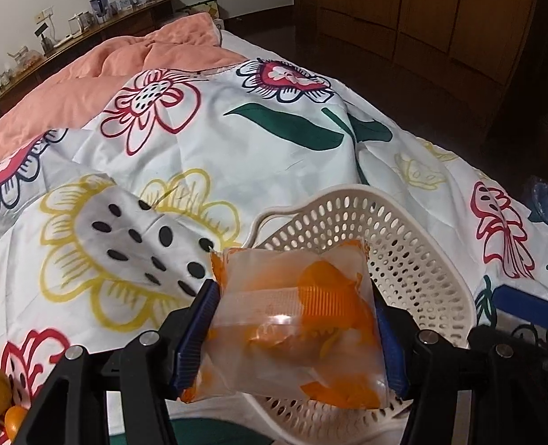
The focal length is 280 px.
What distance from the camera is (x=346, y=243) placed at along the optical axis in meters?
0.112

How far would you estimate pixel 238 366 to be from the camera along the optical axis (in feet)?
0.292

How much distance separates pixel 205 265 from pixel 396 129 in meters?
0.382

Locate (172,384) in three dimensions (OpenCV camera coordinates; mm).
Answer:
(-29, 45, 64)

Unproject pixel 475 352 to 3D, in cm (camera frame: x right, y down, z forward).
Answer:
(6.6, 4.4, 6.5)

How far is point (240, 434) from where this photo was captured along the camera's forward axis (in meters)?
0.129

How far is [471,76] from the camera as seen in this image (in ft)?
3.515

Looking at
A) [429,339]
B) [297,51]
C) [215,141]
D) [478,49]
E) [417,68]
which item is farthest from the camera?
[297,51]

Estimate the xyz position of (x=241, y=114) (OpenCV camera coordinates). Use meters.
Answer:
(-0.043, -0.139, 0.336)

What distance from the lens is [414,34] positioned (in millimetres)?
1213

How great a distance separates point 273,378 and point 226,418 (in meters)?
0.084

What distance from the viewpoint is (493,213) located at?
233 mm

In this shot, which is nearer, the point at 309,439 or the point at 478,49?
the point at 309,439

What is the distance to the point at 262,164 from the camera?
0.306m

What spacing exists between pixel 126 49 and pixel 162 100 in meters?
0.624

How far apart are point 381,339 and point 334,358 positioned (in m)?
0.018

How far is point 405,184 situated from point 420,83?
63.68 inches

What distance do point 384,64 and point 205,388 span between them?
2040 mm

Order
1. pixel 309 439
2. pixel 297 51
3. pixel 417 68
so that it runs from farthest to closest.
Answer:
pixel 297 51, pixel 417 68, pixel 309 439

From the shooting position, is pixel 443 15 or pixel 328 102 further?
pixel 443 15

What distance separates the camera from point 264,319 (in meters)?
0.087

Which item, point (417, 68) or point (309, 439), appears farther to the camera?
point (417, 68)

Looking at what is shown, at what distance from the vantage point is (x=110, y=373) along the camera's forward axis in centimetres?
6.3
